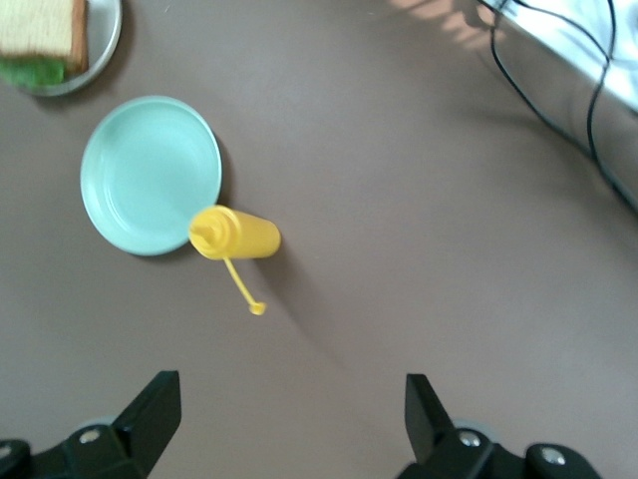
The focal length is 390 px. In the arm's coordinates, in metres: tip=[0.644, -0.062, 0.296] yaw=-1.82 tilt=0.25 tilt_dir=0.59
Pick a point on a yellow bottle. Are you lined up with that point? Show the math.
Yellow bottle: pixel (224, 234)
Where the gripper would land: (357, 303)
Offset right in the picture ≈ -0.099 m
Offset up in the picture ≈ 0.076 m
Picture right, in the arm's axes = (cos(yaw), sin(yaw)) = (cos(-1.82), sin(-1.82)) = (-0.247, -0.969)
Picture up, in the arm's axes = (-sin(yaw), cos(yaw)) = (0.969, -0.247)
Move = offset right × picture right + offset up × picture up = -0.099 × (-0.247, -0.969) + 0.076 × (0.969, -0.247) = (0.098, 0.077) m
Target = tip + move = (0.644, -0.062) + (0.098, 0.077) = (0.742, 0.015) m
Distance to move = √(0.098² + 0.077²) = 0.125 m
Lined up (within 0.02 m)? 0.125 ≥ 0.02, so no
